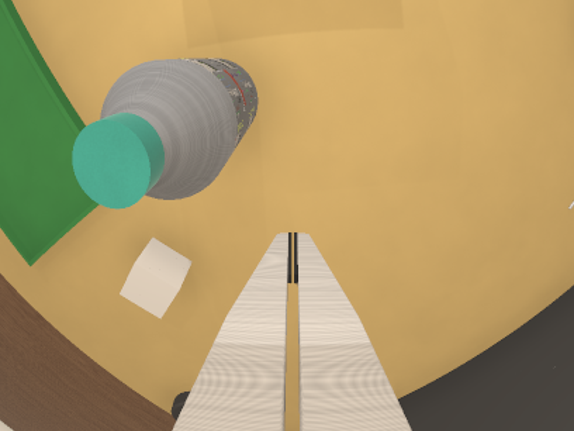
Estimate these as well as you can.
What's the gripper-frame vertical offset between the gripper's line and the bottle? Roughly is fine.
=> up by 47 millimetres
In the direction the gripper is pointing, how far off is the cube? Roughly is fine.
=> about 81 millimetres
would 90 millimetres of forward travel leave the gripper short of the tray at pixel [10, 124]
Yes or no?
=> yes
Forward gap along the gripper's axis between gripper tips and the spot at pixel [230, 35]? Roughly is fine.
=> about 134 millimetres
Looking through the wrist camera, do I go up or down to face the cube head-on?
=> down
